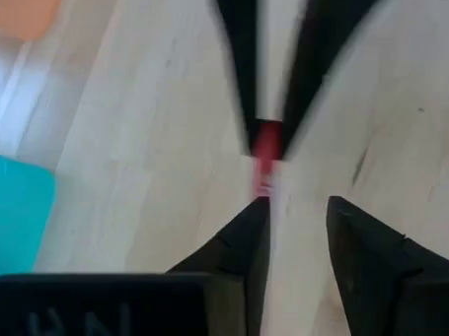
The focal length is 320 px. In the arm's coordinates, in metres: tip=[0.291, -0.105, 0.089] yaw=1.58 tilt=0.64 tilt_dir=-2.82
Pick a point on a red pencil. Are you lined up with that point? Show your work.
Red pencil: pixel (266, 143)
Where the gripper would land if lowered straight down: (320, 229)
Offset right in the picture: about -0.013 m
Offset up in the picture: about 0.028 m
Picture right, in the arm's axes = (cos(yaw), sin(yaw)) = (cos(1.58), sin(1.58)) = (-0.009, 1.000)
Picture up, in the arm's axes = (-sin(yaw), cos(yaw)) = (-1.000, -0.009)
Move = offset right * picture right + offset up * picture up = -0.013 * (-0.009, 1.000) + 0.028 * (-1.000, -0.009) = (-0.028, -0.013) m
Target = tip + move = (0.291, -0.105) + (-0.028, -0.013) = (0.263, -0.118) m
Distance to move = sqrt((-0.028)^2 + (-0.013)^2) = 0.031 m
Lined up (within 0.02 m)? 0.031 >= 0.02, so no
